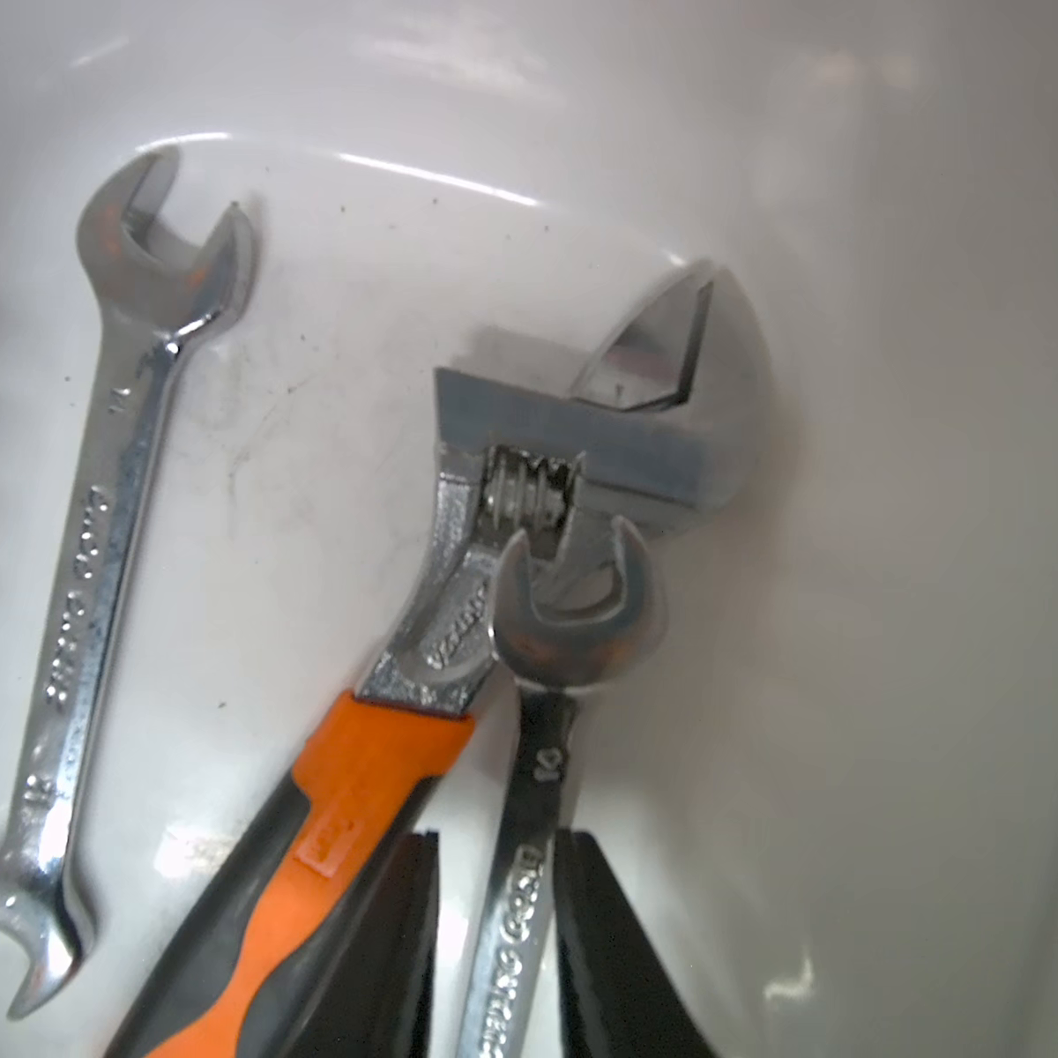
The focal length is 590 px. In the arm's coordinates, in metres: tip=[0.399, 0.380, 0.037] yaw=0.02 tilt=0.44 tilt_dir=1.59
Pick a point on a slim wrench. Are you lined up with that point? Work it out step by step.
Slim wrench: at (534, 759)
Where the gripper would land: (487, 809)
Error right in the image ≈ 0.008 m
Error up in the image ≈ 0.011 m
Image right, in the arm's axes = (cos(yaw), sin(yaw)) = (cos(0.02), sin(0.02)) = (1.000, 0.020)
Image up, in the arm's axes = (-sin(yaw), cos(yaw)) = (-0.020, 1.000)
Move = error right * image right + error up * image up = 0.008 * (1.000, 0.020) + 0.011 * (-0.020, 1.000) = (0.008, 0.011) m
New position = tip + move = (0.399, 0.380) + (0.008, 0.011) = (0.407, 0.391) m
Distance to move = sqrt(0.008^2 + 0.011^2) = 0.014 m
Lined up (within 0.02 m)? 0.014 < 0.02, so yes
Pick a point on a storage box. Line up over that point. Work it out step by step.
Storage box: at (418, 176)
Where the gripper would land: (487, 809)
Error right in the image ≈ -0.014 m
Error up in the image ≈ 0.108 m
Image right, in the arm's axes = (cos(yaw), sin(yaw)) = (cos(0.02), sin(0.02)) = (1.000, 0.020)
Image up, in the arm's axes = (-sin(yaw), cos(yaw)) = (-0.020, 1.000)
Move = error right * image right + error up * image up = -0.014 * (1.000, 0.020) + 0.108 * (-0.020, 1.000) = (-0.016, 0.108) m
New position = tip + move = (0.399, 0.380) + (-0.016, 0.108) = (0.383, 0.488) m
Distance to move = sqrt((-0.016)^2 + 0.108^2) = 0.109 m
Lined up already (within 0.02 m)? 0.109 >= 0.02, so no
